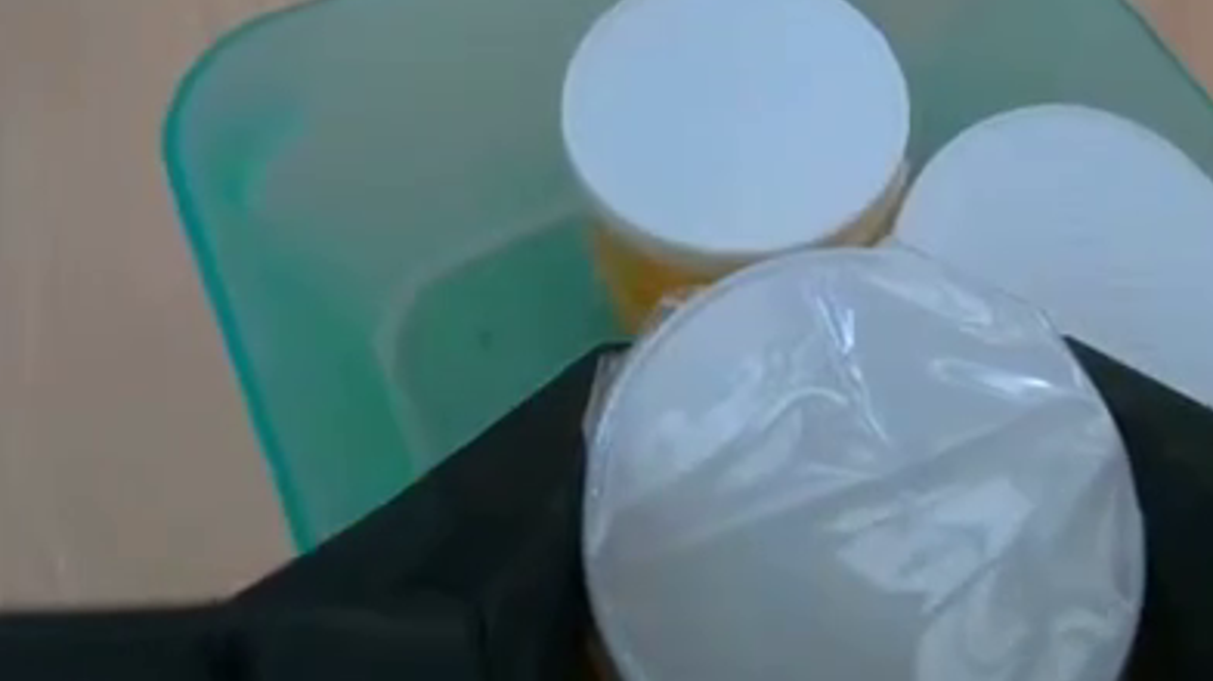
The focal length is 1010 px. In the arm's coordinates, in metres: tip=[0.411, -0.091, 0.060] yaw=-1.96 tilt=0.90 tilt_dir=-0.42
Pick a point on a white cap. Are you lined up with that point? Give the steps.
White cap: at (738, 116)
Where the gripper would land if lowered straight down: (851, 396)
Offset right in the picture ≈ -0.013 m
Offset up in the picture ≈ 0.035 m
Picture right, in the arm's axes = (cos(yaw), sin(yaw)) = (cos(-1.96), sin(-1.96)) = (-0.379, -0.925)
Picture up, in the arm's axes = (-sin(yaw), cos(yaw)) = (0.925, -0.379)
Move = offset right * picture right + offset up * picture up = -0.013 * (-0.379, -0.925) + 0.035 * (0.925, -0.379) = (0.037, -0.001) m
New position = tip + move = (0.411, -0.091) + (0.037, -0.001) = (0.448, -0.092) m
Length of the move = sqrt(0.037^2 + (-0.001)^2) = 0.037 m
Lined up (within 0.02 m)? 0.037 >= 0.02, so no
